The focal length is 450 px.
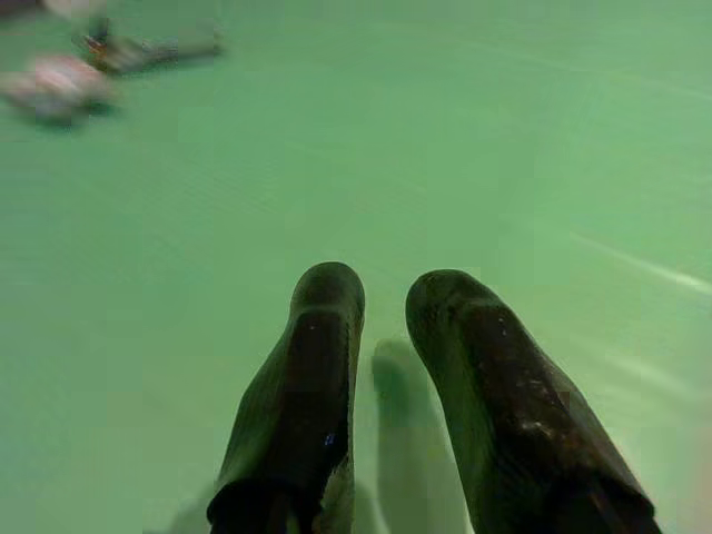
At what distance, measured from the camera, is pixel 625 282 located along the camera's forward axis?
5.38 inches

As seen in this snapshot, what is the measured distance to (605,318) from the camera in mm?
129

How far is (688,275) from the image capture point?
0.14 m

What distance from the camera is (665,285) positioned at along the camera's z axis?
5.32 inches

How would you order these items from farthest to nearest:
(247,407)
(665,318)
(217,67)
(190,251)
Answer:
1. (217,67)
2. (190,251)
3. (665,318)
4. (247,407)

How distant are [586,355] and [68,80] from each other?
249mm

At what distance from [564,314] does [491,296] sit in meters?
0.06

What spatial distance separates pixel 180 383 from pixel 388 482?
61 mm

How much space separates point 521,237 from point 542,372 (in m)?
0.09

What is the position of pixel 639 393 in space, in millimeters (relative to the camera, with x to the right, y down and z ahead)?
(72, 33, 114)

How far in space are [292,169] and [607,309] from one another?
12.3 cm

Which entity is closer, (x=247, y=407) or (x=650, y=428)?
(x=247, y=407)

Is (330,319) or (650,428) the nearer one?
(330,319)

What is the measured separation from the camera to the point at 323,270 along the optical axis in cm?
9.5

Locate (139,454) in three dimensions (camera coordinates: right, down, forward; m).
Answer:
(-0.053, 0.047, 0.109)

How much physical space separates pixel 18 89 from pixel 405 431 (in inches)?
9.37

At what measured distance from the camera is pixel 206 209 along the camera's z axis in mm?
167

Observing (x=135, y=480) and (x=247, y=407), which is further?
(x=135, y=480)

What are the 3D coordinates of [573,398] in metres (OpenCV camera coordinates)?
(0.031, 0.019, 0.063)

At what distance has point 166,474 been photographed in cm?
10.6

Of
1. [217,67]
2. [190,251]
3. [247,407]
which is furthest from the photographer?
[217,67]

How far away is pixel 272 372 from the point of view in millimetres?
66

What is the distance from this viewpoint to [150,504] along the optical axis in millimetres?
102
